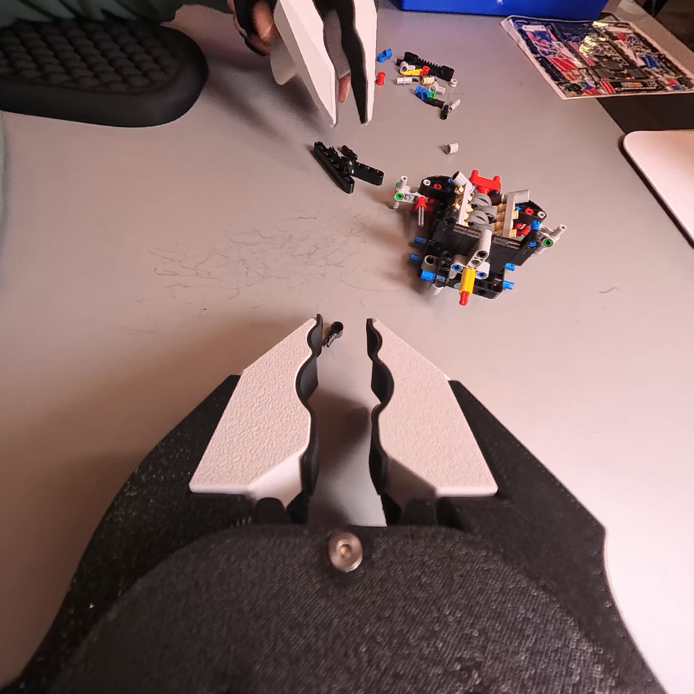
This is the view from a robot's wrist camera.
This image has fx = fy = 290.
point-to-point distance pixel (542,288)–the small black pin seen at (334,334): 0.152 m
closer to viewer the small black pin seen at (334,334) vs pixel (57,91): the small black pin seen at (334,334)
front-most of the printed sheet seen at (600,56), the single grey bush seen at (450,148): the single grey bush
measured depth of pixel (398,11): 0.357 m
pixel (489,337) z distance from camera: 0.186 m
the printed sheet seen at (600,56) distance from the single grey bush seen at (450,148): 0.299 m
foreground pick, pixel (542,288) vs pixel (58,612): pixel (58,612)
